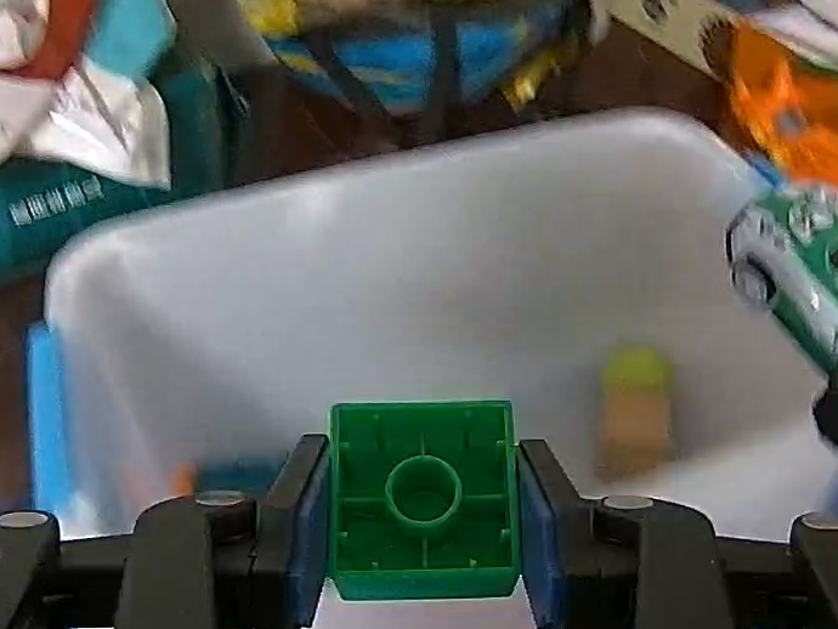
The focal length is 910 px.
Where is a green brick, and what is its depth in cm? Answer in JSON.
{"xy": [423, 503], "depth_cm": 13.8}
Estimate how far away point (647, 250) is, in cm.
39.4
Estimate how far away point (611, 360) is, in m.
0.414
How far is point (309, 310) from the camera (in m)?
0.363
